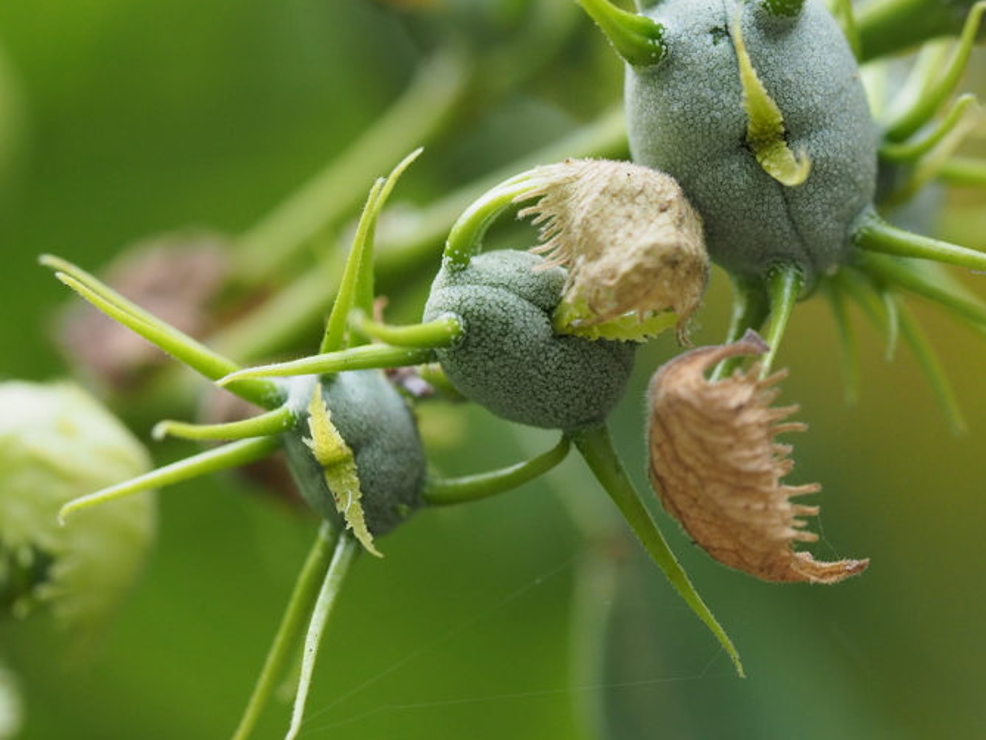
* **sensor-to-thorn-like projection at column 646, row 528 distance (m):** 0.077
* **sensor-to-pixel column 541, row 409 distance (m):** 0.077
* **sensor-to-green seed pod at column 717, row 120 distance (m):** 0.077
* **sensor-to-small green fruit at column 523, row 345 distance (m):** 0.076
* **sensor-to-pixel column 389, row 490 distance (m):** 0.080
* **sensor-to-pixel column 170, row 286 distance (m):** 0.126
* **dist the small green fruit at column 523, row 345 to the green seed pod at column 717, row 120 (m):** 0.011
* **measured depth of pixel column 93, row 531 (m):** 0.101
